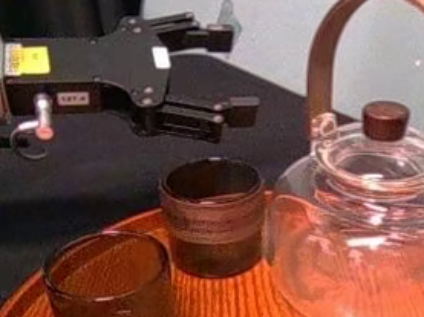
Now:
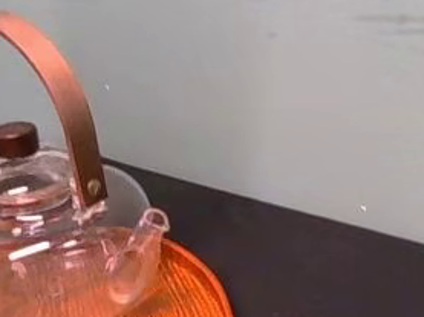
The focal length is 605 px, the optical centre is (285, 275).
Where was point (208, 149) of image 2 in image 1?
out of view
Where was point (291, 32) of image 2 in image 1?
out of view
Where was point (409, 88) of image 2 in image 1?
out of view
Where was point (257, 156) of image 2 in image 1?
out of view
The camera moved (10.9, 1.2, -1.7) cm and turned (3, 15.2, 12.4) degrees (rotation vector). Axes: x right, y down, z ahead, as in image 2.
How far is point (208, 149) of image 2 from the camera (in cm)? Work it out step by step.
Same point in image 1: out of view, so can't triangulate
Depth by eye ≈ 56.6 cm
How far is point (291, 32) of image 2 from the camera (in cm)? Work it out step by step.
Same point in image 1: out of view, so can't triangulate
Depth by eye ≈ 45.9 cm
